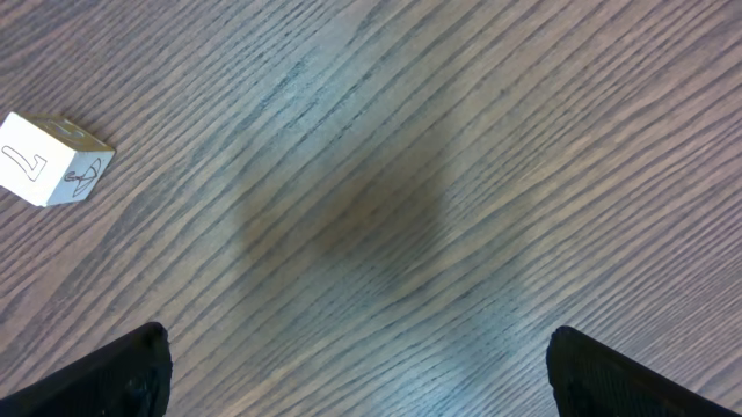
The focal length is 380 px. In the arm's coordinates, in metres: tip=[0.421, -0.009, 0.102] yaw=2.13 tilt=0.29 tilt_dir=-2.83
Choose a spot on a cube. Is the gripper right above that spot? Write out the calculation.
Cube: pixel (55, 160)
Going straight down, the gripper lands at: (353, 243)
Error right in the image: about -0.127 m
Error up in the image: about 0.043 m
Image right, in the arm's axes = (cos(yaw), sin(yaw)) = (cos(2.13), sin(2.13)) = (-0.531, 0.848)
Image up, in the arm's axes = (-sin(yaw), cos(yaw)) = (-0.848, -0.531)
Move = error right * image right + error up * image up = -0.127 * (-0.531, 0.848) + 0.043 * (-0.848, -0.531) = (0.031, -0.131) m
New position = tip + move = (0.421, -0.009) + (0.031, -0.131) = (0.452, -0.140) m
Distance to move = sqrt(0.031^2 + (-0.131)^2) = 0.135 m
Lined up (within 0.02 m)? 0.135 >= 0.02, so no
